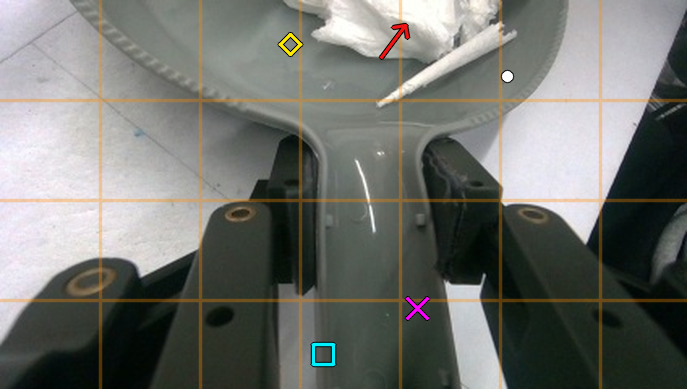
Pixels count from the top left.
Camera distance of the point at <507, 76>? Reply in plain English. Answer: The point at <507, 76> is at a depth of 4.8 inches.
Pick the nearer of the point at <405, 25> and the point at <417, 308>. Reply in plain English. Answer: In the comparison between the point at <405, 25> and the point at <417, 308>, the closer to the camera is the point at <417, 308>.
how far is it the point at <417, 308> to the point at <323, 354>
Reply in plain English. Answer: The point at <417, 308> and the point at <323, 354> sit about 1.0 inches from each other.
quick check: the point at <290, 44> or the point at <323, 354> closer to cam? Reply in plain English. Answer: Of the point at <290, 44> and the point at <323, 354>, the camera is closer to the point at <323, 354>.
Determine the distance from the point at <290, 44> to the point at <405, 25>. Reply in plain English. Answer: Measured in 3D, the distance from the point at <290, 44> to the point at <405, 25> is 1.6 inches.
